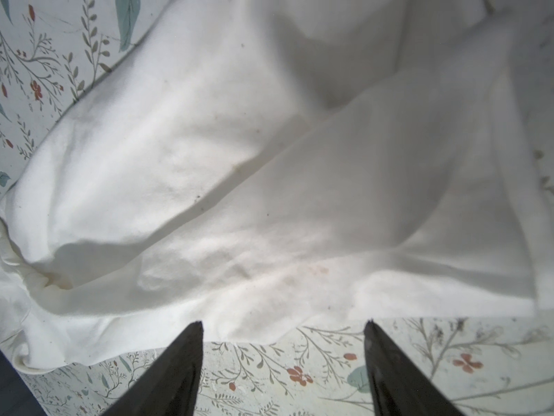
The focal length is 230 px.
What distance separates the point at 235,305 from the camera?
a. 9 in b. 6 in
Answer:
b
depth of the point at 279,96
a. 9 in b. 4 in c. 1 in d. 2 in
Answer:
b
Which one is closer up, the point at 121,147 or the point at 300,120?
a. the point at 300,120 b. the point at 121,147
Answer:
a
Can you tell how far the point at 369,34 is from the camera?
a. 4 in b. 6 in c. 2 in
Answer:
a
Determine whether the point at 198,139 is located at a distance greater than 10 in from the camera.
a. No b. Yes
Answer:
a
